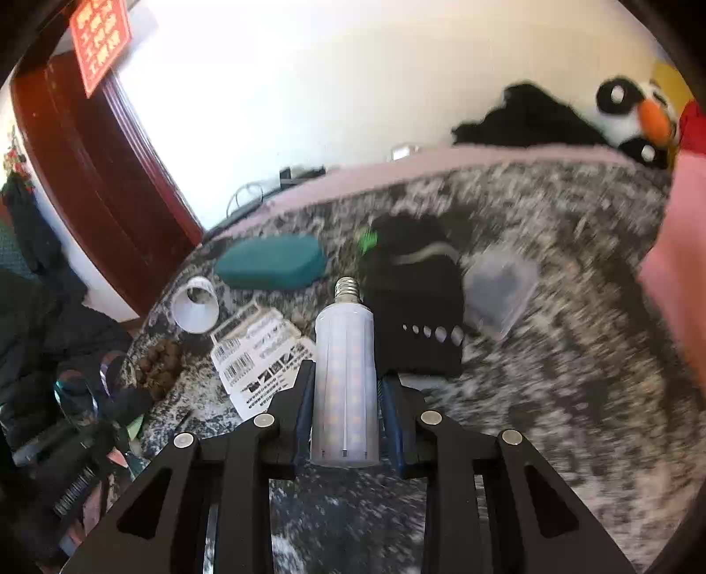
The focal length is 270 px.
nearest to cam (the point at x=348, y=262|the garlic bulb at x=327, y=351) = No garlic bulb in this image
white LED corn bulb (x, y) = x=345, y=375
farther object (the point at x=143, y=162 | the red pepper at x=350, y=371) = Can't see any red pepper
the speckled cloth at x=551, y=397 camera distance = 123 mm
white cup pixel = x=196, y=304
the teal case depth = 278 mm
